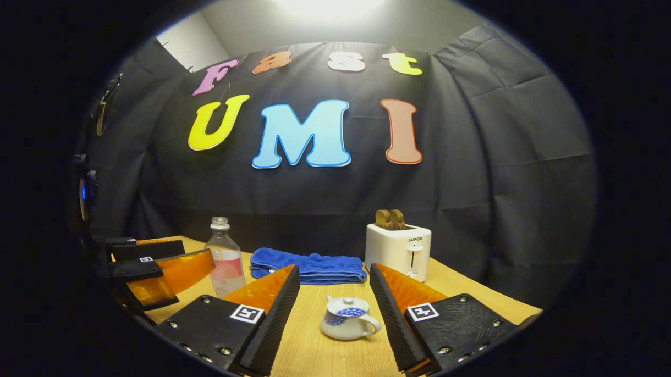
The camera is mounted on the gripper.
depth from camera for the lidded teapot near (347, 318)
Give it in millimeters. About 171 mm from the camera.
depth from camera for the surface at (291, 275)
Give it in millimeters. About 124 mm from the camera.
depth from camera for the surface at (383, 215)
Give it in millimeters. About 467 mm from the camera.
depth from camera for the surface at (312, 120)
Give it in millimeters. About 612 mm from the camera.
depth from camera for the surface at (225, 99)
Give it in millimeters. About 629 mm from the camera.
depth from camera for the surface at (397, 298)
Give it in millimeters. About 82 mm from the camera.
